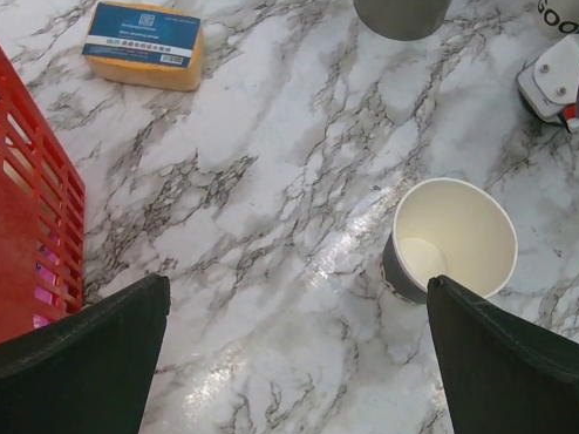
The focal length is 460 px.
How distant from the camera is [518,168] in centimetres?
44.9

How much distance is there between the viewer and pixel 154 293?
139mm

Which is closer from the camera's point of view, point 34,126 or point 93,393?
point 93,393

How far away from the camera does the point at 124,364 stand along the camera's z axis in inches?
4.63

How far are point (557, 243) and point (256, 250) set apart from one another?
0.287 metres

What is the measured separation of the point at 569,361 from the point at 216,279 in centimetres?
35.1

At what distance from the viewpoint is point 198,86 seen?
0.469 m

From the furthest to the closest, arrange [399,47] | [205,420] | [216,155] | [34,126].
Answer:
[399,47] → [216,155] → [205,420] → [34,126]

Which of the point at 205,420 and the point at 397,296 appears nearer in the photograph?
the point at 205,420

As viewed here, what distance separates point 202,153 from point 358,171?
0.151 m

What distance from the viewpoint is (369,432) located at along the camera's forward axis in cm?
36.8

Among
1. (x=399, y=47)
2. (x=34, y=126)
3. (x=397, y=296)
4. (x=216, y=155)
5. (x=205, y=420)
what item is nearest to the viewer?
(x=34, y=126)

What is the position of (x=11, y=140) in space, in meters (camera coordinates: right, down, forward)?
(-0.162, -0.045, 0.276)

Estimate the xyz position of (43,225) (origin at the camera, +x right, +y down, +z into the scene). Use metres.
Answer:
(-0.167, 0.006, 0.322)

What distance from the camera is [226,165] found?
1.449 ft

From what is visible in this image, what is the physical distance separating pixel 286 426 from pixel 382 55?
376 millimetres

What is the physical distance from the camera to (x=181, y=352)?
1.266ft

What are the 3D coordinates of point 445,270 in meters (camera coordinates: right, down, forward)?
(0.144, 0.049, 0.413)

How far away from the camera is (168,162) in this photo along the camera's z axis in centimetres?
44.2

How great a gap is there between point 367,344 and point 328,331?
3.5 cm

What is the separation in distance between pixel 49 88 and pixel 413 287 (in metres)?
0.394

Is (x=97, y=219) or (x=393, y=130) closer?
(x=97, y=219)

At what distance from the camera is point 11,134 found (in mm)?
275
